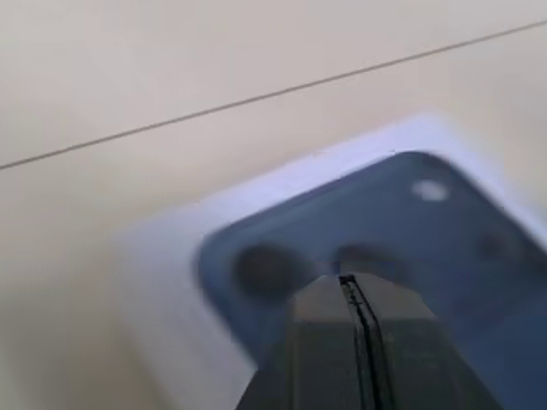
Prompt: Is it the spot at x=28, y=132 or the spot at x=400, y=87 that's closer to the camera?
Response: spot at x=28, y=132

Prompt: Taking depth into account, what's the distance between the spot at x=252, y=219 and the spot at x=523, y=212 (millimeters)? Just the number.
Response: 78

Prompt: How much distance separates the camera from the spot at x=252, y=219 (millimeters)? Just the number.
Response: 173

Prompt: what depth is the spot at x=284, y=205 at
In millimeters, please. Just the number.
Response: 178

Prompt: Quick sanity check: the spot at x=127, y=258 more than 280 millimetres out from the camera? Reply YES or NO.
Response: NO

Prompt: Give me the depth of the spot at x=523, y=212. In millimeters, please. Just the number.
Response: 190

